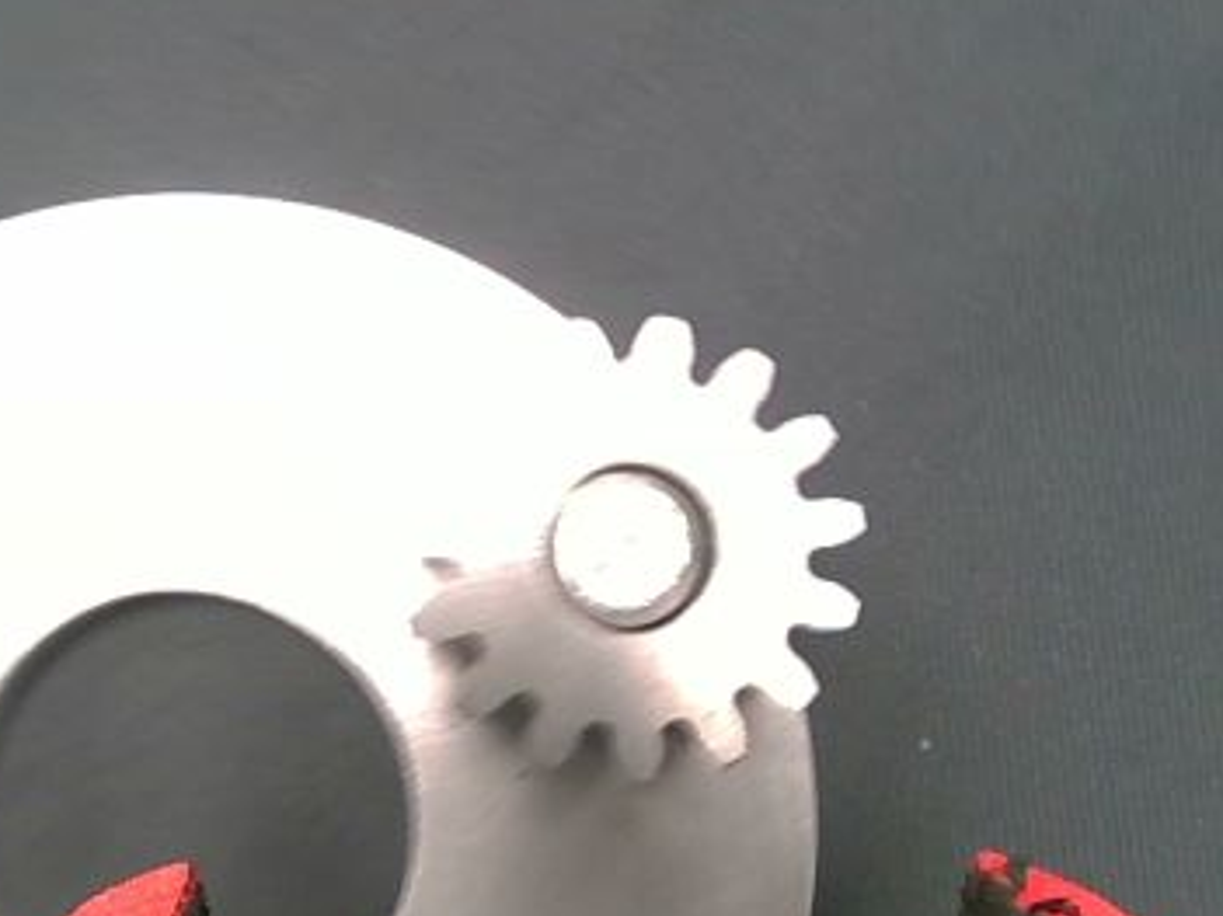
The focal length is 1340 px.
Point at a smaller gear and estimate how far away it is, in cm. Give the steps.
Position in the image: (646, 586)
Opposite edges: (550, 763), (773, 369)
Span in the image = sqrt((773 - 550)^2 + (763 - 369)^2) = 453 px
True span ≈ 4.7 cm
Distance from the camera = focal length * true span / span in the image = 1340 * 4.7 / 453 = 13.9 cm
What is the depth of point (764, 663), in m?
0.135
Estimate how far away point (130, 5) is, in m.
0.156
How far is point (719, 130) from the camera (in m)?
0.157
